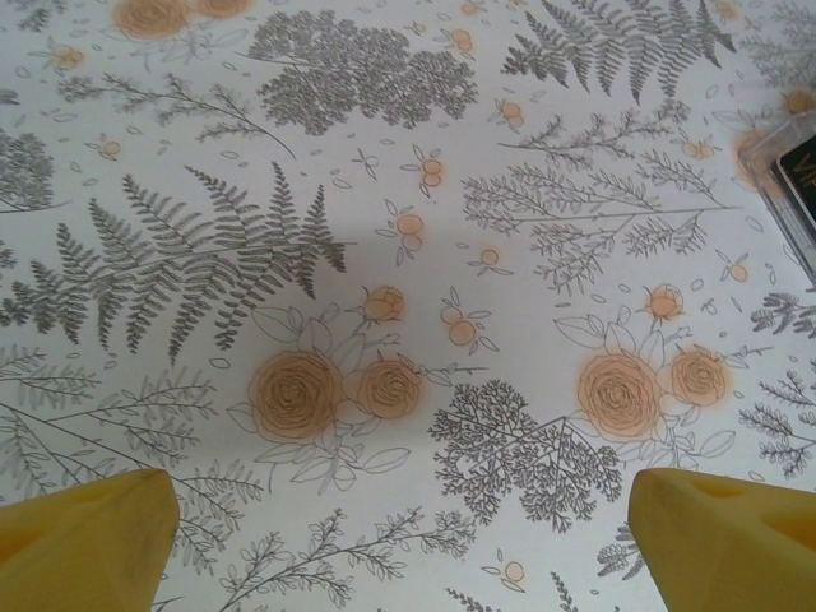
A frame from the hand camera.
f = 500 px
After going 15 cm forward, am I still short of the black VIP credit card? Reply YES or NO.
YES
The black VIP credit card, left or right of the fingertips, and how much (centimeters)? Leave out the unit. Use signs: + is right.
20.4
Per the end effector's camera, does it need to go up or down to point at the black VIP credit card?
up
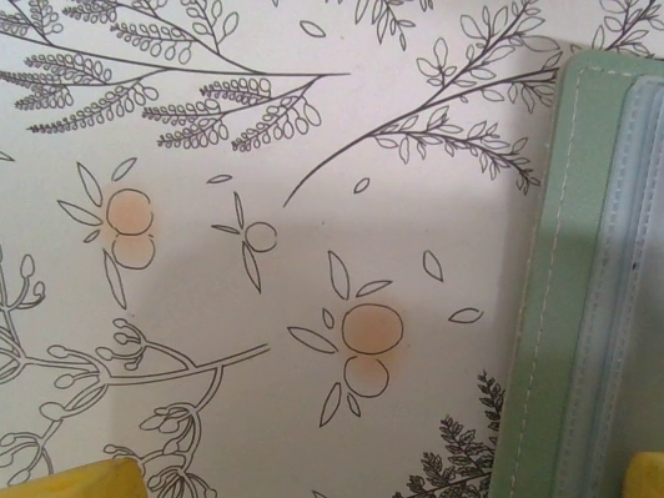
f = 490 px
After going 2.5 cm forward, am I still short of the grey-green folding wallet? Reply YES or NO.
NO
The grey-green folding wallet, left or right of the fingertips, and how much (centimeters)? Leave out the unit. Use signs: + is right.
5.1
Per the end effector's camera, does it need to go up or down to point at the grey-green folding wallet?
up
